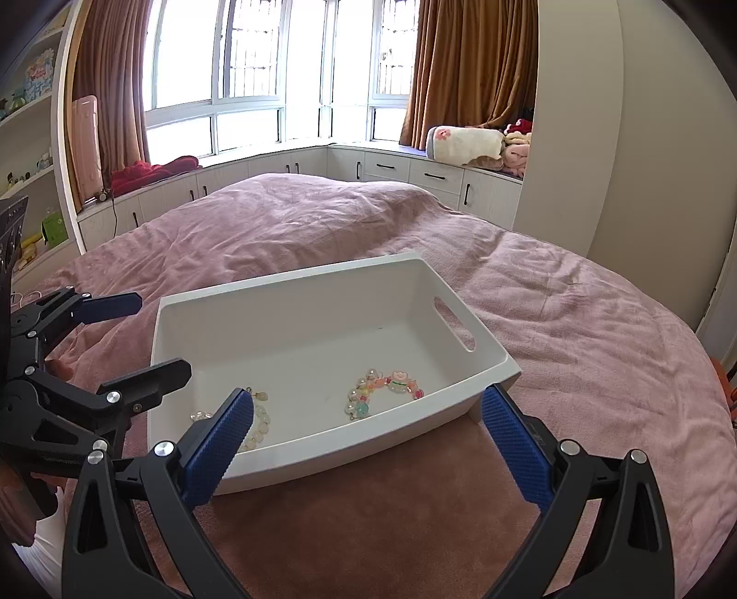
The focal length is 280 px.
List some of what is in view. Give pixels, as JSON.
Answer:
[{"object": "bay window", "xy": [258, 69]}]

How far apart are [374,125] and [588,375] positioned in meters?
2.62

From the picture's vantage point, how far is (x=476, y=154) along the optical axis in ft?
4.31

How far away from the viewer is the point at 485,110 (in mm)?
1535

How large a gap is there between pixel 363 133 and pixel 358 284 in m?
2.58

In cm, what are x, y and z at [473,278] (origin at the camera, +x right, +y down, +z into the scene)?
(19.3, -5.3, 49.7)

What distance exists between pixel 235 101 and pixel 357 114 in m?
1.15

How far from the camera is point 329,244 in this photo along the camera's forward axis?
48.2cm

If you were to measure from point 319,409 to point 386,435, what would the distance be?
124 millimetres

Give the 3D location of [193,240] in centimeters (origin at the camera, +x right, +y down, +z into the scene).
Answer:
(-43.4, -16.5, 59.2)

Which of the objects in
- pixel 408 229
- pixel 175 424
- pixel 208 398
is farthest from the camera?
pixel 408 229

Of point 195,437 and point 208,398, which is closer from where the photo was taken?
point 195,437

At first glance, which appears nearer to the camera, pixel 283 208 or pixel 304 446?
pixel 304 446

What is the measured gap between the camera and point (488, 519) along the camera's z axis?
0.18 meters

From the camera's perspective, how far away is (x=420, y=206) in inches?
27.42

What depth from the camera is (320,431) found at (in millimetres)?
255

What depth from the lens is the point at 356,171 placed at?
6.101 feet

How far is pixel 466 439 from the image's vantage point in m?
0.25
